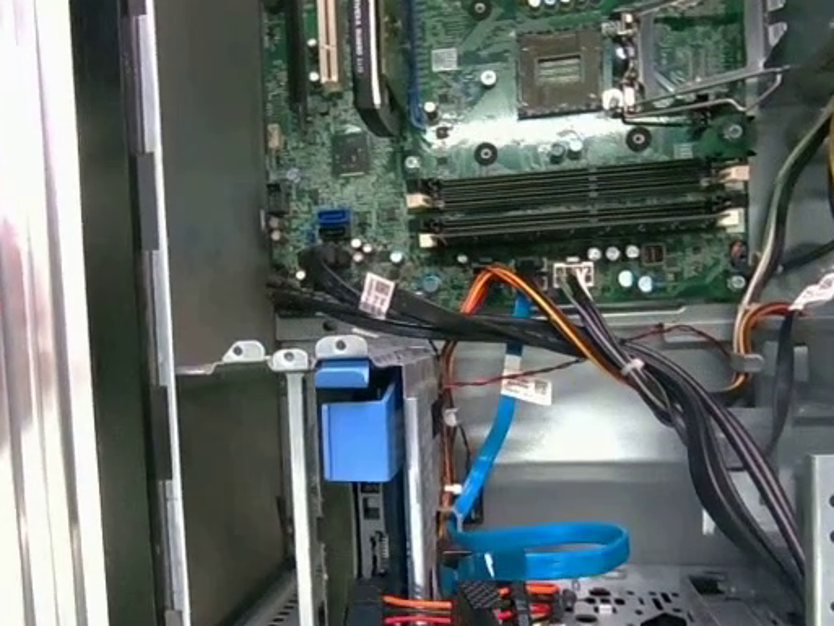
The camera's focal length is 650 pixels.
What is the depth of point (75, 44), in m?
0.21
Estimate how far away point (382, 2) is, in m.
0.28
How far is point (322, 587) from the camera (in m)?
0.22
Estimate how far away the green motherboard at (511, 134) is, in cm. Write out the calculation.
True span: about 24.9 cm
Opposite edges: (265, 134), (753, 134)
Span in pixels = 753 - 265 = 488 px
Depth = focal length * true span / span in pixels = 650 * 24.9 / 488 = 33.2 cm
